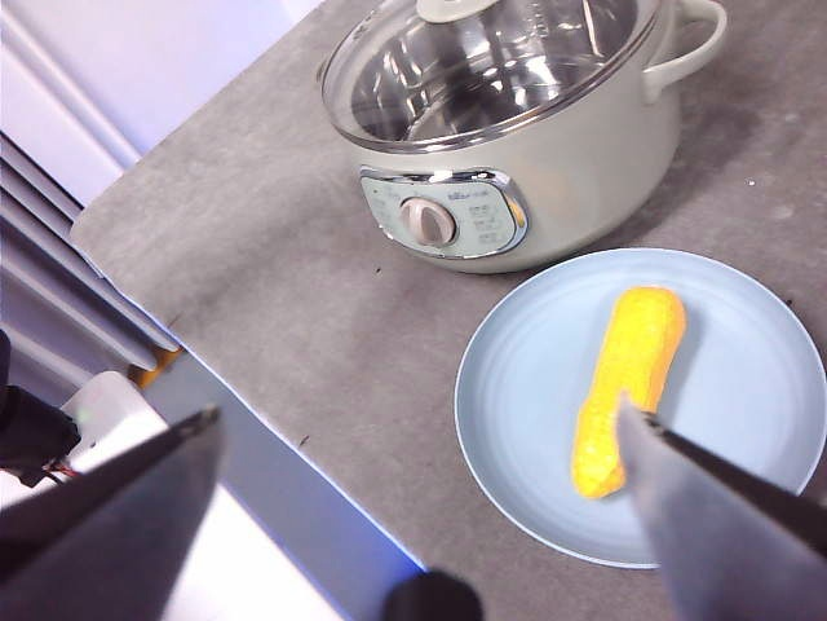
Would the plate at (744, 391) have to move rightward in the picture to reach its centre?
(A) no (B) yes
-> (A) no
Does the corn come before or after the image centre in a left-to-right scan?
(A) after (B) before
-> (A) after
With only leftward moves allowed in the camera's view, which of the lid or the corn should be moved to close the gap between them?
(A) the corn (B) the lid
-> (A) the corn
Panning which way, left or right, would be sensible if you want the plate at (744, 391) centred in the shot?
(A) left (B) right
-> (B) right
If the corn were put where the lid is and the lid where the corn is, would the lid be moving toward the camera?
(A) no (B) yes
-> (B) yes
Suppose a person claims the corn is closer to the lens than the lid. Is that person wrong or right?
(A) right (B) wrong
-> (A) right
